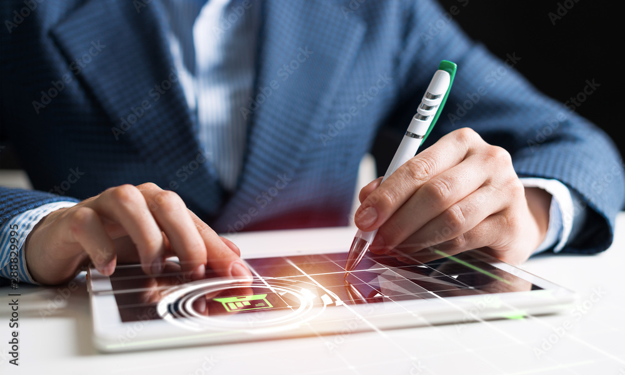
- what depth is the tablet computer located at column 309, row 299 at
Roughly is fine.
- 31cm
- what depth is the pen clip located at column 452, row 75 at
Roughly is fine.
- 37cm
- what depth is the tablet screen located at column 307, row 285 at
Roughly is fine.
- 33cm
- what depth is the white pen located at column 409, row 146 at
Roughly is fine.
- 38cm
